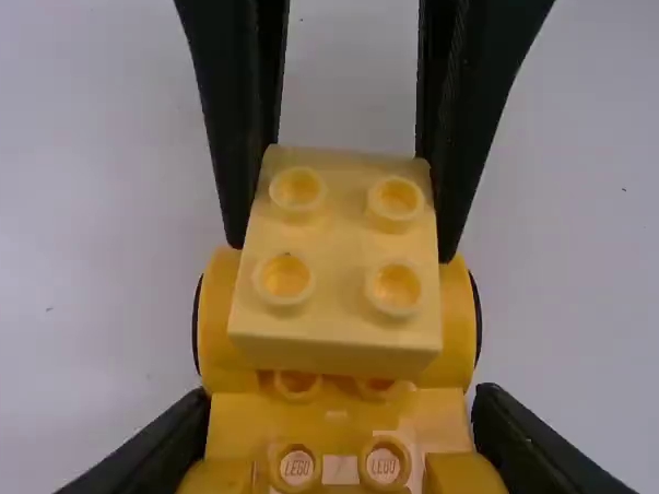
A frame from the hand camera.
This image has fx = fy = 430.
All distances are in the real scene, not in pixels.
Query: How far is the spot at x=183, y=53 away from the spot at x=414, y=57?
Result: 0.097 m
Query: Is it the spot at x=183, y=53 or the pale yellow block at x=340, y=236 that's farther from the camera?
Result: The spot at x=183, y=53
Query: Identify the one closer to the camera: the spot at x=414, y=57 or the spot at x=42, y=421.
Result: The spot at x=42, y=421
Query: Which is closer: the spot at x=236, y=22, the spot at x=103, y=328?
Result: The spot at x=236, y=22
Query: Can you tell how far the spot at x=238, y=82 is from the camera?
Result: 0.066 m
Query: Depth of the spot at x=286, y=214 from the viewer?
Result: 0.074 m
Query: Tell me the distance between the spot at x=42, y=421 and the pale yellow block at x=340, y=236.
Result: 0.085 m
